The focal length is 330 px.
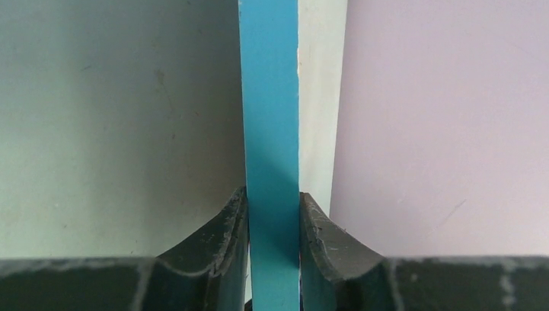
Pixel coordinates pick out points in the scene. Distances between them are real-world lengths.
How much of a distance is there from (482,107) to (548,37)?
0.185 meters

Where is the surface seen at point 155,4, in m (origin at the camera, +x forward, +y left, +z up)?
(0.256, 0.092, 0.117)

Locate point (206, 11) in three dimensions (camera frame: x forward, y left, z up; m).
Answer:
(0.313, 0.064, 0.137)

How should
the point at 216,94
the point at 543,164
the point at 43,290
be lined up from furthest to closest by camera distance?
the point at 543,164, the point at 216,94, the point at 43,290

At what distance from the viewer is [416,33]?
78.4 cm

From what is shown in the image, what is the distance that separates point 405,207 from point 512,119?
0.305 meters

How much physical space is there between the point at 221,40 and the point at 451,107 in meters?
0.628

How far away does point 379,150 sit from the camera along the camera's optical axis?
81.8cm

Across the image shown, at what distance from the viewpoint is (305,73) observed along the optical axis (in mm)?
574

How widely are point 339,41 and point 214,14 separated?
51.5 cm

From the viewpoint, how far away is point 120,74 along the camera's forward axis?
233 millimetres

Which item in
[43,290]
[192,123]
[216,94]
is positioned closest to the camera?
[43,290]

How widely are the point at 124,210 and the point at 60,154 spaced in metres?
0.065

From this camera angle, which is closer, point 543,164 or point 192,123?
point 192,123

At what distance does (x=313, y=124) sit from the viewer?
25.45 inches

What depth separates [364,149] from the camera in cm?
83.2

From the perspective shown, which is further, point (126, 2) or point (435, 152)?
point (435, 152)

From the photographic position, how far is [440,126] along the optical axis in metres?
0.763

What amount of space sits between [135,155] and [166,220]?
2.74 inches

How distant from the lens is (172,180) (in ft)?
0.956

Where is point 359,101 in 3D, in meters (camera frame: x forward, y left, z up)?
(0.836, -0.218, 0.138)

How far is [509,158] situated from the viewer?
0.707 meters
